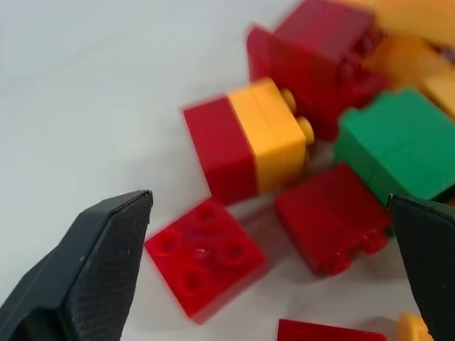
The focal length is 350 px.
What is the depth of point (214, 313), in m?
0.128
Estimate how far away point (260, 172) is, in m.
0.140
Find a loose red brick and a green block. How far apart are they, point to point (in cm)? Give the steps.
Loose red brick: pixel (207, 256), depth: about 12.1 cm
Green block: pixel (411, 146), depth: about 11.9 cm
Offset across the image: about 7.9 cm
Depth offset = 12.1 - 11.9 = 0.2 cm
Distance = sqrt(offset across the image^2 + depth offset^2) = sqrt(7.9^2 + 0.2^2) = 7.9 cm
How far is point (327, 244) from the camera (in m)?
0.121
